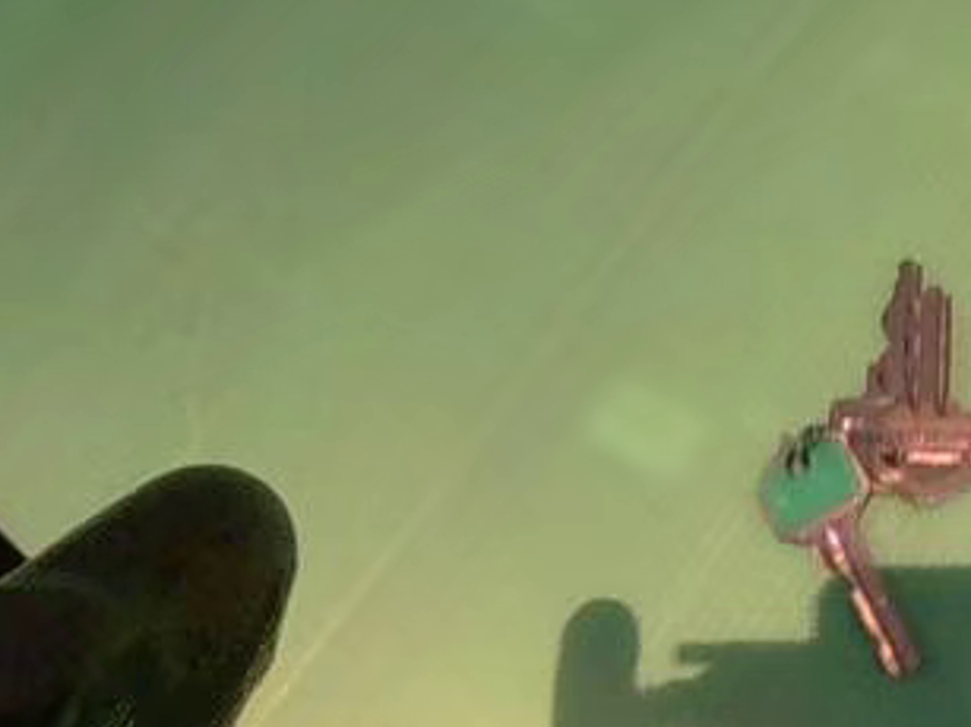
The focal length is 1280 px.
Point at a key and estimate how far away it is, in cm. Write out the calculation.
Position in the image: (811, 491)
Edge pixels: (784, 446), (919, 660)
Apparent span = √((919 - 784)² + (660 - 446)²) = 253 px
Actual span ≈ 4.6 cm
Depth = focal length × actual span / apparent span = 1280 × 4.6 / 253 = 23.3 cm
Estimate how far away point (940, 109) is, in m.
0.258
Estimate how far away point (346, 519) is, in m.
0.264
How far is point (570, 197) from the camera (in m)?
0.281
